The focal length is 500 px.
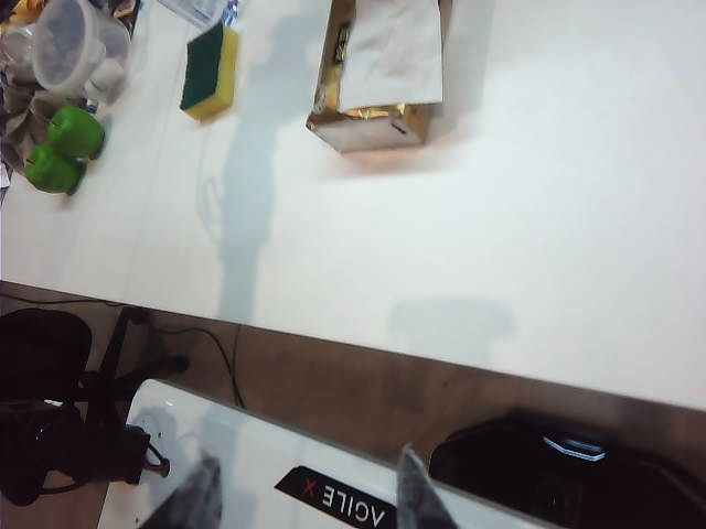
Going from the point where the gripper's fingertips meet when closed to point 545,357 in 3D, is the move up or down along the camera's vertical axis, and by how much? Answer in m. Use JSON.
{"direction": "down", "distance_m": 0.025}

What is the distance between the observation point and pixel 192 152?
66.7cm

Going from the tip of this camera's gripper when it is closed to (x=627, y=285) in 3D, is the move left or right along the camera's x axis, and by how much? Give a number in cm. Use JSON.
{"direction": "right", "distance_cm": 17.3}

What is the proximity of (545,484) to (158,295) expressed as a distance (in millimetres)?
744

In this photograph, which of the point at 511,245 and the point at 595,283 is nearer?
the point at 595,283

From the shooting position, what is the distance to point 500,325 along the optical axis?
353 mm

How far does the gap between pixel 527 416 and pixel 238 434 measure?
31.15 inches

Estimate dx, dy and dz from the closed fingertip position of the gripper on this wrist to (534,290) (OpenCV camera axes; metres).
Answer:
(0.129, -0.018, 0.248)

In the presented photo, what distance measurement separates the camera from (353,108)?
407 mm

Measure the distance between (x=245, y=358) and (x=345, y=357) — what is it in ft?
1.468

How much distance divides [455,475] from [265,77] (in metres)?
0.840

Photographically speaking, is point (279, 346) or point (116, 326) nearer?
point (279, 346)

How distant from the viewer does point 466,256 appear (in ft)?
1.254

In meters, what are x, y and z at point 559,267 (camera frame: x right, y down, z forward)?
(0.134, 0.003, 0.337)

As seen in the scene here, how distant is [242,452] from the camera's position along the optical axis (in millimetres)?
484

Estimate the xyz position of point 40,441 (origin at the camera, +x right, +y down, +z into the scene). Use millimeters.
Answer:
(-300, 168, 473)

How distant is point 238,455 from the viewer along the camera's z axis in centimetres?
48.5

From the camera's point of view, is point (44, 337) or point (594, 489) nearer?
point (594, 489)

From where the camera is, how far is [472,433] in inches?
41.88

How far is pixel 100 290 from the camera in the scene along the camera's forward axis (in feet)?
2.443

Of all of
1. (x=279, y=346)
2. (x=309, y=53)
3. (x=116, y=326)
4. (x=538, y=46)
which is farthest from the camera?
(x=116, y=326)

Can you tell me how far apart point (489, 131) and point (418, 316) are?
0.155m

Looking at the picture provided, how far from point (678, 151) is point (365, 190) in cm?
24.4

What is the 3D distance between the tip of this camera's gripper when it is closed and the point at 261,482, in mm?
405

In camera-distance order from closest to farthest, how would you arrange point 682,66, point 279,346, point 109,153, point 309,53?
1. point 682,66
2. point 309,53
3. point 109,153
4. point 279,346

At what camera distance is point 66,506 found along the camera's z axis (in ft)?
6.604

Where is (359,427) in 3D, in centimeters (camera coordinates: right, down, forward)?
(-0.1, 44.6, 136.3)
